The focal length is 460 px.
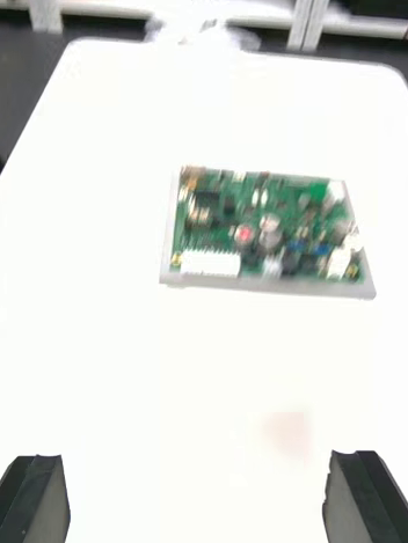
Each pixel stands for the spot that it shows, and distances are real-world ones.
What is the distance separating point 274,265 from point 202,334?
163 millimetres

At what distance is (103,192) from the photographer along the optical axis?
68.4 centimetres

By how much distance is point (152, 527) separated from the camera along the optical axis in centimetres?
40.5

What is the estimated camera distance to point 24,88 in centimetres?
214.2

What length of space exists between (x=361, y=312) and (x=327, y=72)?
0.665 m

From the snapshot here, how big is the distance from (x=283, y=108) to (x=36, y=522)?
35.29 inches

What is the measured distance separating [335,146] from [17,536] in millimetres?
819

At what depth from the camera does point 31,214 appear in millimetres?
642

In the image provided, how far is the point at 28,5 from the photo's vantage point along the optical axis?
7.737ft

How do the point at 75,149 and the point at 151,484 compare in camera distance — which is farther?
the point at 75,149

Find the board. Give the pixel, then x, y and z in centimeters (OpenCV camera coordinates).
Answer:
[262,230], at (5.7, -4.0, 44.1)

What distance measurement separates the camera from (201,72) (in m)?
0.960

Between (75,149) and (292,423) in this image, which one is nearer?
(292,423)

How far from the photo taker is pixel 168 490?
1.398ft

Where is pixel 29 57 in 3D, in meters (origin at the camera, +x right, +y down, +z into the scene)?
(-0.911, -1.124, 2.344)

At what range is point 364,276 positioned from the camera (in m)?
0.416

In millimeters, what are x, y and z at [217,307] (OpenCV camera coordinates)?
(17, 44, 568)

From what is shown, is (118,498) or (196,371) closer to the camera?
(118,498)
